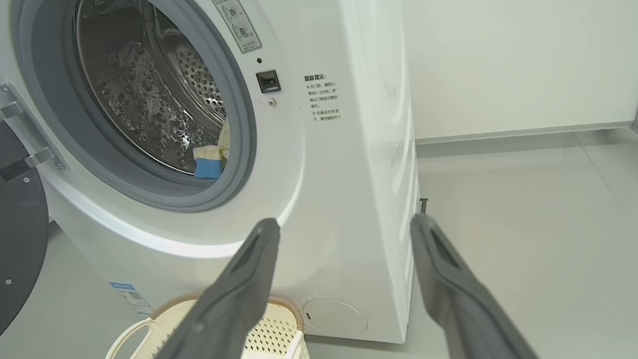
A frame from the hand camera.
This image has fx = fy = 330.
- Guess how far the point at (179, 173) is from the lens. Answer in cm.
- Approximately 55.0 cm
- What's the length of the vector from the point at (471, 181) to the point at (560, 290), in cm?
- Approximately 37.9 cm
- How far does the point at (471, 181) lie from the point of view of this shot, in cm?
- Approximately 86.8 cm
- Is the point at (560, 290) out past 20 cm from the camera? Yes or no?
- Yes
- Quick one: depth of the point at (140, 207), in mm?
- Approximately 530 mm
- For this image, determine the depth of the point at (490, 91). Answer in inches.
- Approximately 33.0 in
